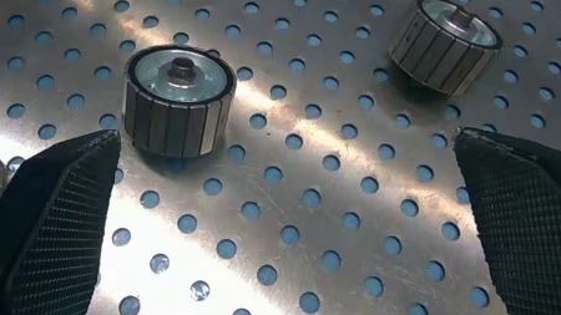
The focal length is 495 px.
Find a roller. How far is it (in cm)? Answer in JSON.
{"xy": [178, 102], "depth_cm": 16.1}
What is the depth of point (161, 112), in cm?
16.1
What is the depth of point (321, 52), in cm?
22.1
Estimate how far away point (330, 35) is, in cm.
22.7
